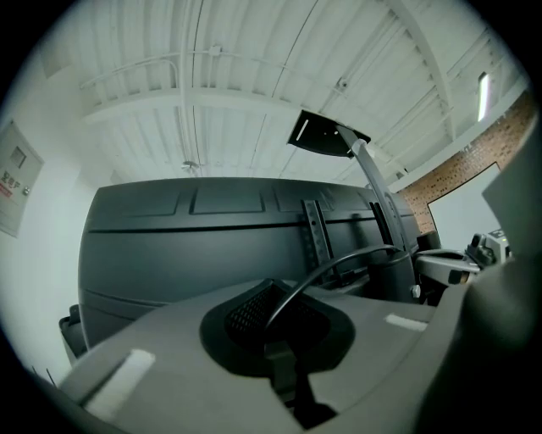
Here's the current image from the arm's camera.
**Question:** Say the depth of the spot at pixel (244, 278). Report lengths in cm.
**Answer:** Estimated at 17 cm.

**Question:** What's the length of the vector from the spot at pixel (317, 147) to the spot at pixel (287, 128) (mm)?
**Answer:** Best guess: 1312 mm.

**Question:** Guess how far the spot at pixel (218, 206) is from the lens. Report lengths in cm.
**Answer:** It's roughly 21 cm from the lens.

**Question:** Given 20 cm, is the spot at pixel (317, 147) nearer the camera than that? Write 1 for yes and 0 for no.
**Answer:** 0

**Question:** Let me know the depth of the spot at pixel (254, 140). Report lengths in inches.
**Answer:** 57 in from the camera.

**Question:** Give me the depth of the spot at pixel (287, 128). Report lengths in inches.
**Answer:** Roughly 53 in.

